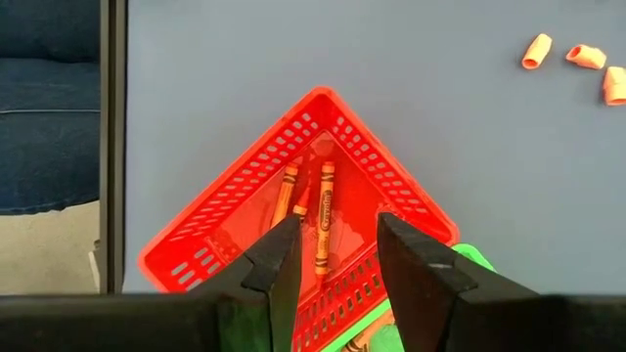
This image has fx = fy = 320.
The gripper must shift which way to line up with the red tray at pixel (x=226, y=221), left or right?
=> Left
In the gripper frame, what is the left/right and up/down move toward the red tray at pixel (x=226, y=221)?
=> 7.5 cm left; 6.1 cm down
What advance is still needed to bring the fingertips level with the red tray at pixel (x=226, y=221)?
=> About 11.5 cm
